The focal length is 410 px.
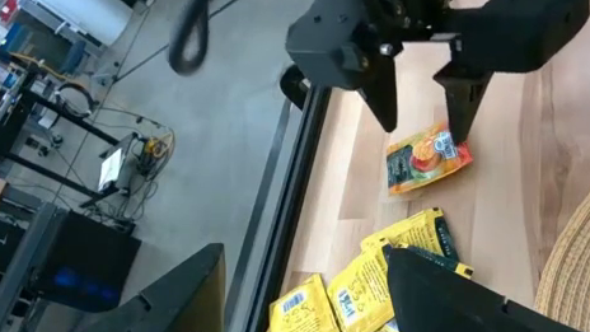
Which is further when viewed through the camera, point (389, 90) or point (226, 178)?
point (226, 178)

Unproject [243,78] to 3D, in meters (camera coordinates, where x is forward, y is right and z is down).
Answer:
(2.718, -0.342, -0.570)

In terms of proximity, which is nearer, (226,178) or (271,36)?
(226,178)

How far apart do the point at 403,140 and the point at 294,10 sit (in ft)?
8.210

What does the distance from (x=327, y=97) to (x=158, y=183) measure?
8.268 ft

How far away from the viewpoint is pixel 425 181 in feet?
1.156

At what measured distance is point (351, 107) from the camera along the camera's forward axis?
1.562ft

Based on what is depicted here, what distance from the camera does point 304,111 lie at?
1.645ft

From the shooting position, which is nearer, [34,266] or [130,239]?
[34,266]

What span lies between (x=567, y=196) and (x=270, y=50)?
2.514m

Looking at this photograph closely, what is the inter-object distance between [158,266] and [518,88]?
225.7 centimetres

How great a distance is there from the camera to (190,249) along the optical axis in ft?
7.083

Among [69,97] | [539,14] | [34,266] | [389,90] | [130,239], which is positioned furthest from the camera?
[69,97]

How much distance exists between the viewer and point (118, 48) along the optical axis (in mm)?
5190

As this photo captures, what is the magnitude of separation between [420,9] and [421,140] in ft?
0.503

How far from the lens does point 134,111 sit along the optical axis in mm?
3904

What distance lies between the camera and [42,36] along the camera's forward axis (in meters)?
4.818

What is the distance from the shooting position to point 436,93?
402mm

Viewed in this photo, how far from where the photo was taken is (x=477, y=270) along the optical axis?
29.4 cm

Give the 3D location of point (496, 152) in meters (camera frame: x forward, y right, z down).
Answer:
(0.331, 0.157, -0.011)

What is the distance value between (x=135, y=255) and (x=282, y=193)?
2.335 metres

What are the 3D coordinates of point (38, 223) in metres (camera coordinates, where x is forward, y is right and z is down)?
(2.288, -1.490, 0.331)

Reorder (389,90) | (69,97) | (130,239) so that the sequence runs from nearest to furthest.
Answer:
(389,90), (130,239), (69,97)
